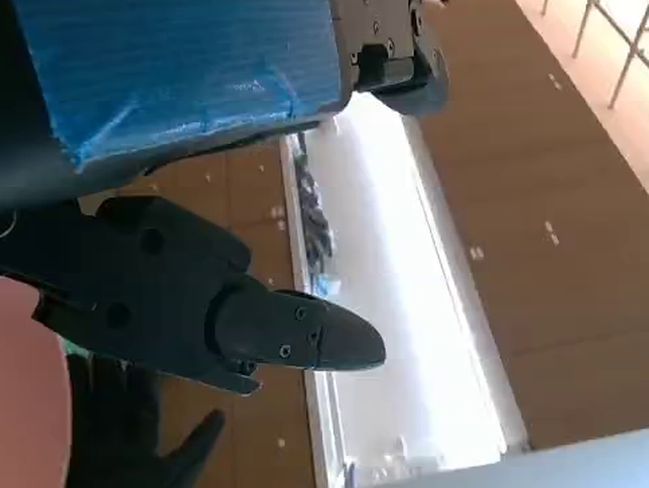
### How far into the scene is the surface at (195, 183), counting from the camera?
I'd estimate 2533 millimetres.

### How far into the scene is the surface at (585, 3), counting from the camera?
I'd estimate 3625 millimetres.

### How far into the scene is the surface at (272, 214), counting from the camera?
I'd estimate 2383 millimetres.

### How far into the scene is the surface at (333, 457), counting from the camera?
I'd estimate 1812 millimetres.

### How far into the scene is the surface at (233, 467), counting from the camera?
I'd estimate 1742 millimetres.

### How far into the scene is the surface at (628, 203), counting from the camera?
I'd estimate 2187 millimetres.

